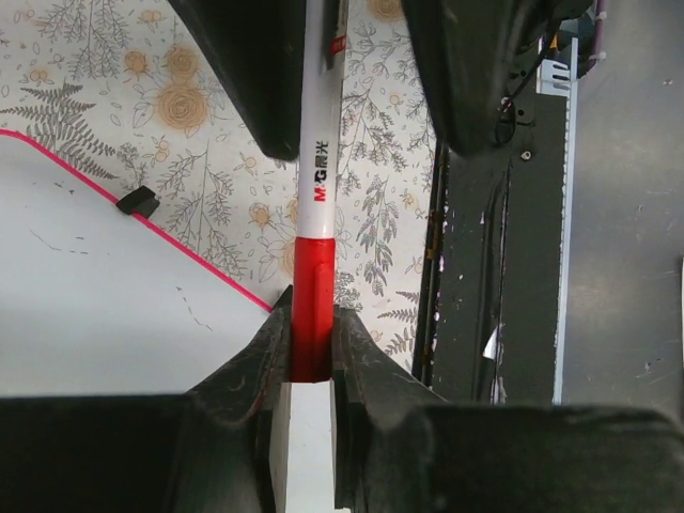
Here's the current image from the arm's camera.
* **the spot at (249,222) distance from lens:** 401 mm
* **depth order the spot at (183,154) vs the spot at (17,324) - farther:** the spot at (183,154)
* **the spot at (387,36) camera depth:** 443 mm
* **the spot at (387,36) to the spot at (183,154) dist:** 224 mm
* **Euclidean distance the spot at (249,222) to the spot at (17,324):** 195 mm
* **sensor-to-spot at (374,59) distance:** 438 mm
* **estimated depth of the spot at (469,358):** 423 mm
